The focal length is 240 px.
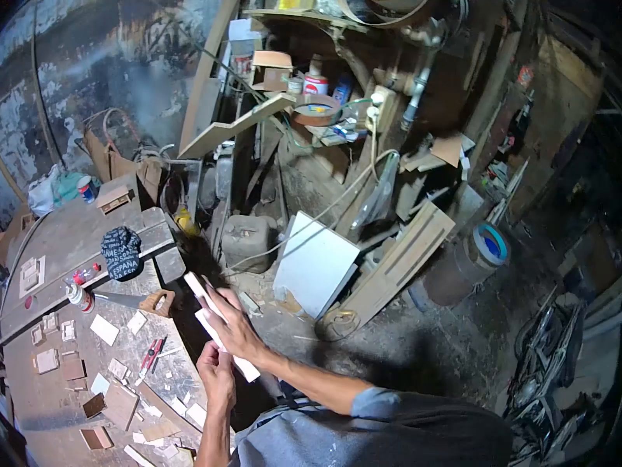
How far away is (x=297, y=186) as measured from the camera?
160.9 centimetres

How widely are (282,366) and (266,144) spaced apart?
1517mm

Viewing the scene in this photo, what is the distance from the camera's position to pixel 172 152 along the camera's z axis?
6.745ft

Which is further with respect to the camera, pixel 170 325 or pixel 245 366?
pixel 170 325

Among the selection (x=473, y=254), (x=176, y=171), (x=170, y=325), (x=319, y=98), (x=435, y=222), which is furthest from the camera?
(x=176, y=171)

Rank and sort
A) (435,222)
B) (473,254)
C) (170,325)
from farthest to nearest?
(473,254), (435,222), (170,325)

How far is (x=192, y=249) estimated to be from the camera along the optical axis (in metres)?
1.639

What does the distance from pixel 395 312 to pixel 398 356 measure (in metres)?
0.367

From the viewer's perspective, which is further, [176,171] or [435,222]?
[176,171]

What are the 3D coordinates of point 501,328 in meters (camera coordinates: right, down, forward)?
(2.235, 1.119, 1.967)

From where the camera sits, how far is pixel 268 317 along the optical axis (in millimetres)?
1598

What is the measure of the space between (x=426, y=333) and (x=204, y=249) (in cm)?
191.0

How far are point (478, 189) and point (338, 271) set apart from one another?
1707 mm

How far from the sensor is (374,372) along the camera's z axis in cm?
141.3

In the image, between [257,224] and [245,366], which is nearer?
[245,366]

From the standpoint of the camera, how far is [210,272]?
161.1cm

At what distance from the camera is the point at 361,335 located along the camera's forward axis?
1603 mm

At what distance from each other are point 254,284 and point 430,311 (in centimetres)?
150.4

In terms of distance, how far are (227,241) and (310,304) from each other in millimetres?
688

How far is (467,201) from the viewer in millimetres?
2018

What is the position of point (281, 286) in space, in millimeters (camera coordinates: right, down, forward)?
(-199, 362, 1598)

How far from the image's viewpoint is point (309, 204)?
159.2 centimetres

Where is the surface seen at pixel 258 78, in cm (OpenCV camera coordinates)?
(-26.4, -78.9, 101.1)
